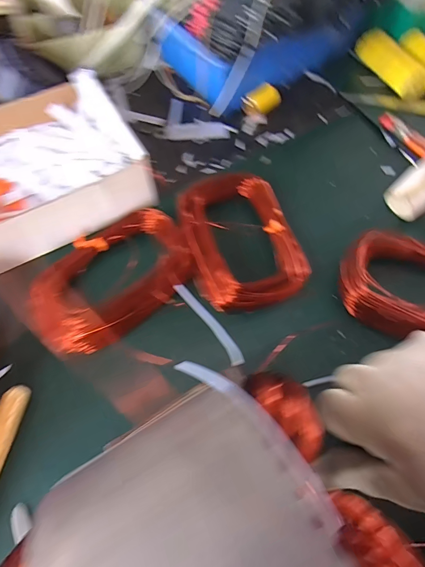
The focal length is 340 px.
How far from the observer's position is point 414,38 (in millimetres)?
518

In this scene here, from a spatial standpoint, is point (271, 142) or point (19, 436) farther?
point (271, 142)

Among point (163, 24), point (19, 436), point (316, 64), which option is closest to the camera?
point (19, 436)

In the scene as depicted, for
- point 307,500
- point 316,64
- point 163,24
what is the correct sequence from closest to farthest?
point 307,500 → point 163,24 → point 316,64

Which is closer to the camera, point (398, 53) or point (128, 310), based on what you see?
point (128, 310)

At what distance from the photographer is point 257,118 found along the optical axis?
0.52m

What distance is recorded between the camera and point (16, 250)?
38.2 centimetres

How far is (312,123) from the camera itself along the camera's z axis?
513 mm

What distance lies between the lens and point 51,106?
0.44m

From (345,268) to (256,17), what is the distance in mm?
344

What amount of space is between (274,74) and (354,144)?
0.16 metres

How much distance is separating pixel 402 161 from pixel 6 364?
55.9 cm

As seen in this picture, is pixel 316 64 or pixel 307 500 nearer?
pixel 307 500

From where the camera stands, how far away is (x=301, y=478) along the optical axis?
135 mm

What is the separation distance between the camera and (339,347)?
0.35 metres

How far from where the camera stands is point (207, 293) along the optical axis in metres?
0.36

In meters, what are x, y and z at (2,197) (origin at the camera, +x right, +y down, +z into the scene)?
(-0.257, -0.105, 0.410)

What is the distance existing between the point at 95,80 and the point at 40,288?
0.28 meters

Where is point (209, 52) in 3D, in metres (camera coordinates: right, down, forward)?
(-0.004, -0.310, 0.451)

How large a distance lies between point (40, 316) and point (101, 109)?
0.28 metres

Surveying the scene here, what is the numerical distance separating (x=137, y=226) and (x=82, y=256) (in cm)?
7.2

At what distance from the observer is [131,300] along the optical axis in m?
0.37

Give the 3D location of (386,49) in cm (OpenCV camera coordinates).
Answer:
(27.4, -36.9, 53.0)
